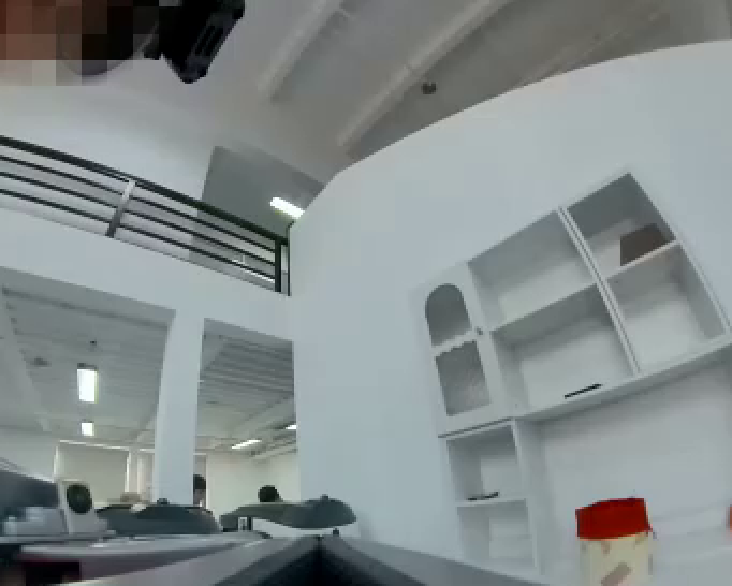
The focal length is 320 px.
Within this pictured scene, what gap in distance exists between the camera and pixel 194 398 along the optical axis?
171.9 cm

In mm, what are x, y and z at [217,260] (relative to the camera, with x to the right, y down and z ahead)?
(-1280, -318, 2688)

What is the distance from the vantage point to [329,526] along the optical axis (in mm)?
1129

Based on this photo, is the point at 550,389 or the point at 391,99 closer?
the point at 550,389

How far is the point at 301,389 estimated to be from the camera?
87.35 inches

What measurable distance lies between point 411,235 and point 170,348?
5.338ft

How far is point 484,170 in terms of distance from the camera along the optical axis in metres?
1.699

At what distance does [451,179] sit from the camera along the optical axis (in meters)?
1.850

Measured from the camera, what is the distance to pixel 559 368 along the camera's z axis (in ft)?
3.562

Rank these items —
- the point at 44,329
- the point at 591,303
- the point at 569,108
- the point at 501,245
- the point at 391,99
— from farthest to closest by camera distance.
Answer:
the point at 391,99 > the point at 44,329 > the point at 569,108 > the point at 501,245 > the point at 591,303

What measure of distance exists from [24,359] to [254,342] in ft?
8.706

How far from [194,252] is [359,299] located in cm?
155.6

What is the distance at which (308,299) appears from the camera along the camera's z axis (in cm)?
255.6

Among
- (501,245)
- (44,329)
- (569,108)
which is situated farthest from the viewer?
(44,329)

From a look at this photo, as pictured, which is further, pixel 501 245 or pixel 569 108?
pixel 569 108

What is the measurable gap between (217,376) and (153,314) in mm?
1401

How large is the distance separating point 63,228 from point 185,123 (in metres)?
2.296

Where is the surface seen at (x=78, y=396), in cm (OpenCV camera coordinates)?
(-366.5, 115.1, 304.1)

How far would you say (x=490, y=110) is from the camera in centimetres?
182.9

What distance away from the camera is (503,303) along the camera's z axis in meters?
1.320

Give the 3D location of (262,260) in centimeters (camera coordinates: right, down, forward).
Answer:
(-96.9, -32.8, 301.9)

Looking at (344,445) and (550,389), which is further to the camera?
(344,445)

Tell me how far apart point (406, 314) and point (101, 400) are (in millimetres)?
4052
